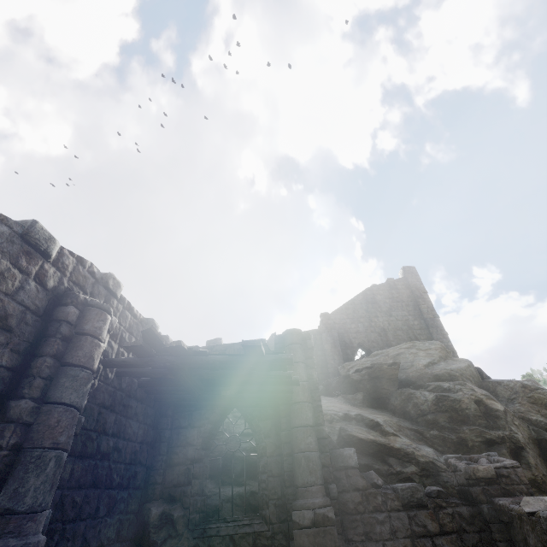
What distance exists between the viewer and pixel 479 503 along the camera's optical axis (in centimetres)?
671

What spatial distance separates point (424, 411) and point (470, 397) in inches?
79.4

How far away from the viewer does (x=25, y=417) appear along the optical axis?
406 centimetres

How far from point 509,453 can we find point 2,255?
53.9ft

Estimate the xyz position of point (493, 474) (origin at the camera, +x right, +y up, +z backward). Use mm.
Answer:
(5539, -5065, -6883)

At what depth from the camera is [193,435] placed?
834cm

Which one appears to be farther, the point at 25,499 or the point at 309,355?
the point at 309,355

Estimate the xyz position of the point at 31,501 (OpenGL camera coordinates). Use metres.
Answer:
(-3.33, -3.13, -3.75)

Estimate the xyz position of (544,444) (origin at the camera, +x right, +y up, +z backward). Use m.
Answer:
(11.37, -7.15, -11.46)

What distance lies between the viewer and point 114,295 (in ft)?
22.6

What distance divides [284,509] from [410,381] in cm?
1155

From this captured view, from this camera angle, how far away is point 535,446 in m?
11.5

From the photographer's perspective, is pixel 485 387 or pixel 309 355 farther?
pixel 485 387

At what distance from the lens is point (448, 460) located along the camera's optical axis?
7992 millimetres

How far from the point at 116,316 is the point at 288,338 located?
5.29 metres

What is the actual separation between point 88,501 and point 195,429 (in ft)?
10.7

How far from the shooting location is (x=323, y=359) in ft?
73.9

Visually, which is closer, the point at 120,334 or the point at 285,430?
the point at 120,334

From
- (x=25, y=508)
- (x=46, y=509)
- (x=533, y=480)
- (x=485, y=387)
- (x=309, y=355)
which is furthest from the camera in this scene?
(x=485, y=387)

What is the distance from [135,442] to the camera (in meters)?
7.18

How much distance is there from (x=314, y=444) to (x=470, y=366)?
12845 mm

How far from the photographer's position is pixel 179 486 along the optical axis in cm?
760

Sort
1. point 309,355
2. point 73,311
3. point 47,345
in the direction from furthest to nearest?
point 309,355, point 73,311, point 47,345
